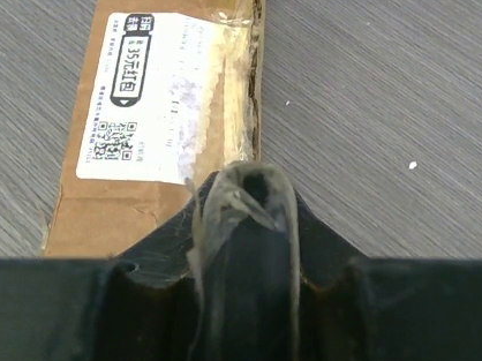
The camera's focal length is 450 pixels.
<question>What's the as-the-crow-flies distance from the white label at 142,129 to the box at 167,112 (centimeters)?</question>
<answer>1.2 cm</answer>
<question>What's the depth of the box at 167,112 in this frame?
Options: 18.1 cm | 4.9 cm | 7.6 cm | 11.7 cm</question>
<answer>18.1 cm</answer>
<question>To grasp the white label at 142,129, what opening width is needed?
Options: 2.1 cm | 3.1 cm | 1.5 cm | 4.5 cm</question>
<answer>4.5 cm</answer>
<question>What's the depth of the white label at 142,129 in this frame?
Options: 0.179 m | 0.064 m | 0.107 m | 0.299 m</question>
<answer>0.179 m</answer>
